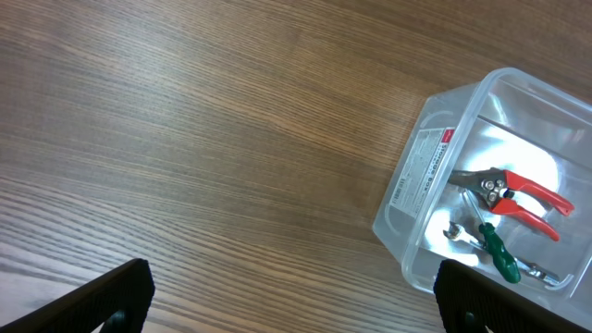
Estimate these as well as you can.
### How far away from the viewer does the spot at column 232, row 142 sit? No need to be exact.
Close to 30 centimetres.

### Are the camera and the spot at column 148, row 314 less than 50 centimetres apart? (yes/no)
Yes

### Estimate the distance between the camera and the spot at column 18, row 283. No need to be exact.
I'd say 29 centimetres.

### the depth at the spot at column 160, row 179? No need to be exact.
Looks like 29 centimetres.

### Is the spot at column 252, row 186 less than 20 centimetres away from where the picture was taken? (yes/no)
No

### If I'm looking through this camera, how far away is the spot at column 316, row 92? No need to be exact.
Looks like 30 centimetres.

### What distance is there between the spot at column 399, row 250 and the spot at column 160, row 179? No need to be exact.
It comes to 23 centimetres.

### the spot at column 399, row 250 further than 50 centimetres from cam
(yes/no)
No

